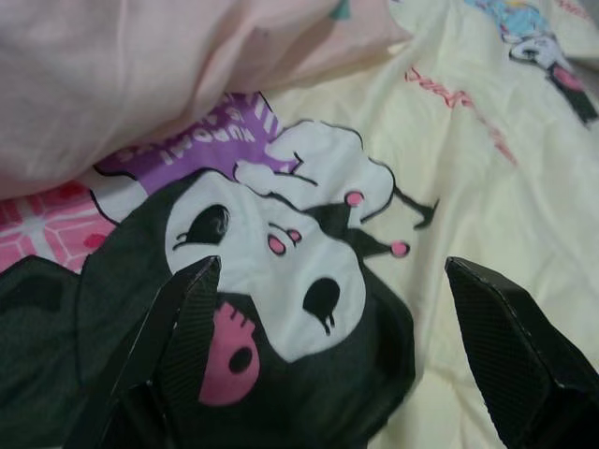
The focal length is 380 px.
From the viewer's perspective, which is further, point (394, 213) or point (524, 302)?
point (394, 213)

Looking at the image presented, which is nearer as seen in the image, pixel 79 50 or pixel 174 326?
pixel 174 326

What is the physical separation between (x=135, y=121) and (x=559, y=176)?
0.280 metres

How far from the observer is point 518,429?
7.4 cm

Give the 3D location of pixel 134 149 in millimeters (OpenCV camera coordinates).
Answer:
(-78, -34, 179)

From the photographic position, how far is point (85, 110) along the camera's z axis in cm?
13.9

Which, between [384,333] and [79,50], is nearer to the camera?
[79,50]

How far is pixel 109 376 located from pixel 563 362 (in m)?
0.081

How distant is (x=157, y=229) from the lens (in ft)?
0.534

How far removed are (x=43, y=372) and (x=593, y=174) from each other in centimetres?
35.3

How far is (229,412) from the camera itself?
13.6cm

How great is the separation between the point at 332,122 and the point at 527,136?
16.9cm

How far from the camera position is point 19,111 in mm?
124

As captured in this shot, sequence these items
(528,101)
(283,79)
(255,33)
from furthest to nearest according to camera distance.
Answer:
1. (528,101)
2. (283,79)
3. (255,33)

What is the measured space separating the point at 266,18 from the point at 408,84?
0.145m

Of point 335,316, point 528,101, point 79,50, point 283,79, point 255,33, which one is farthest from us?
point 528,101

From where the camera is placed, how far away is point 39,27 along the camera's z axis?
122 mm

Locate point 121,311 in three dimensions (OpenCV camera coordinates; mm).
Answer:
(-66, 33, 140)

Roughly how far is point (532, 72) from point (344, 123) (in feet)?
0.861

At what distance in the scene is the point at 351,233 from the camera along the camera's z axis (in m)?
0.202

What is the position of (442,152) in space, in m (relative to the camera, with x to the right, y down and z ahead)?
(0.096, -0.046, 0.255)

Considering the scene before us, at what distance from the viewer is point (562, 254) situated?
0.218 m

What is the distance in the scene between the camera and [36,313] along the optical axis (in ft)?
0.430
